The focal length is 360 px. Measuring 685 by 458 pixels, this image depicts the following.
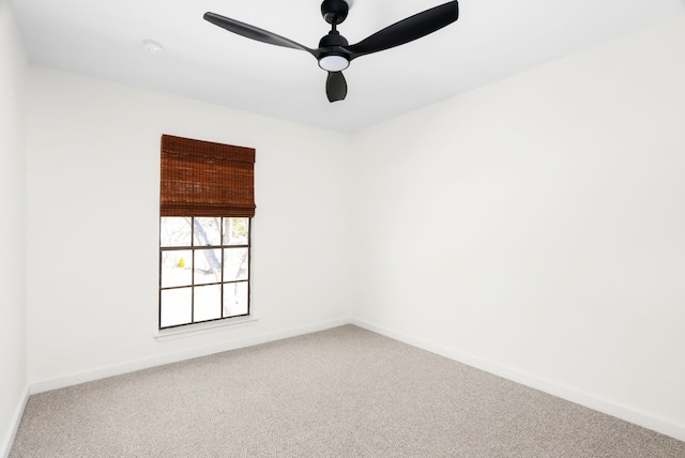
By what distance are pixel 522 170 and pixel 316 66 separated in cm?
191

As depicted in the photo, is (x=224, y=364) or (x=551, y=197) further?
(x=224, y=364)

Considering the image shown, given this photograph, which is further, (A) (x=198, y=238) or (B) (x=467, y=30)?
(A) (x=198, y=238)

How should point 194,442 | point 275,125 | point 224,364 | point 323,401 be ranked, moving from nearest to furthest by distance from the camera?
point 194,442, point 323,401, point 224,364, point 275,125

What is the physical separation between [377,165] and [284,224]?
1355 mm

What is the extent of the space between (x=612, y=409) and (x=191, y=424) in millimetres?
2902

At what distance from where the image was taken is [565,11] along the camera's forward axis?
214 centimetres

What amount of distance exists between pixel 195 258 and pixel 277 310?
113 cm

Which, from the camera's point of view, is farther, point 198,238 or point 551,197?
point 198,238

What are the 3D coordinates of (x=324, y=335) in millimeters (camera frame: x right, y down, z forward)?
(-214, 1290, 4309)

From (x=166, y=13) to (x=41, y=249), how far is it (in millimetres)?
2084

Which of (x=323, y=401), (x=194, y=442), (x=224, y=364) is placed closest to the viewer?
(x=194, y=442)

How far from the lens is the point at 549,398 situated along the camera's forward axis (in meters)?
2.74

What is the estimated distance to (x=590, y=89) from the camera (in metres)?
2.60

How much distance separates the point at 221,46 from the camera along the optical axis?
100.0 inches

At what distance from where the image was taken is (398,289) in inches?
163

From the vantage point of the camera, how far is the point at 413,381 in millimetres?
3041

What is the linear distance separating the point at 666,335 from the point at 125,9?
3.93 m

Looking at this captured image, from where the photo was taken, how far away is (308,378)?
309 cm

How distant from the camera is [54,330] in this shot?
2.87 m

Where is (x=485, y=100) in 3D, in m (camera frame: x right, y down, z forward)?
(1.31, -1.18, 3.26)

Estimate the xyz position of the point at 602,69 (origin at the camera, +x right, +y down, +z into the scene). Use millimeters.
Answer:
(1855, -1144, 2543)

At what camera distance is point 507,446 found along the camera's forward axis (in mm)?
2145
